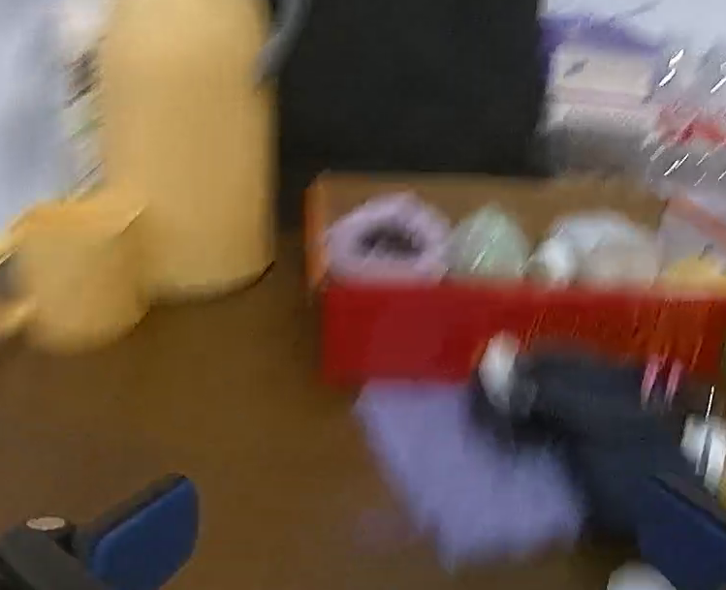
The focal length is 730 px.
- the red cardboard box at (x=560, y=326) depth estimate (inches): 15.9
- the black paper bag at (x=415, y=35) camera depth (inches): 23.9
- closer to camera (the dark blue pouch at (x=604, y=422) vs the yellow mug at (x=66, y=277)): dark blue pouch
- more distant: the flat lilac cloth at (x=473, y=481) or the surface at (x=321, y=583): flat lilac cloth at (x=473, y=481)
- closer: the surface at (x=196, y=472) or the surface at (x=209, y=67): surface at (x=196, y=472)
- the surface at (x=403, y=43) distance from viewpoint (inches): 24.0
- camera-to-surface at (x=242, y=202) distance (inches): 20.7
